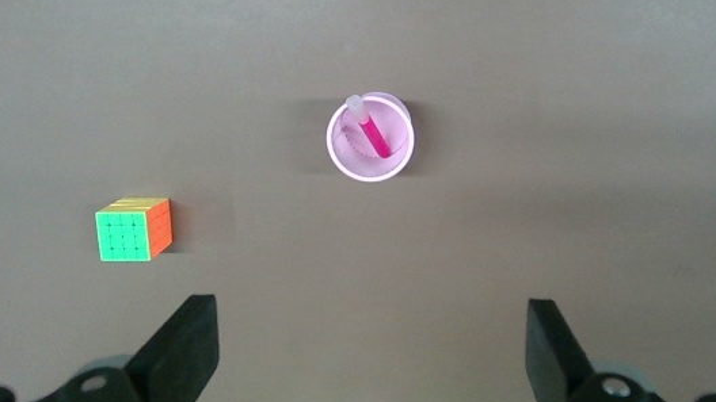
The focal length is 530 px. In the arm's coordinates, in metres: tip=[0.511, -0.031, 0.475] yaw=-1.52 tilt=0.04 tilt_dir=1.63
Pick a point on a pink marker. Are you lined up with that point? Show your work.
Pink marker: at (354, 103)
Going straight down, the gripper lands at: (411, 159)
Offset right in the picture: about -0.057 m
Offset up in the picture: about 0.060 m
Picture right, in the arm's axes = (cos(yaw), sin(yaw)) = (cos(-1.52), sin(-1.52)) = (0.051, -0.999)
Picture up, in the arm's axes = (-sin(yaw), cos(yaw)) = (0.999, 0.051)
Move = offset right * picture right + offset up * picture up = -0.057 * (0.051, -0.999) + 0.060 * (0.999, 0.051) = (0.057, 0.060) m
Goal = tip + move = (0.511, -0.031) + (0.057, 0.060) = (0.568, 0.029) m
Distance to move = sqrt(0.057^2 + 0.060^2) = 0.083 m
Lined up (within 0.02 m)? 0.083 >= 0.02, so no
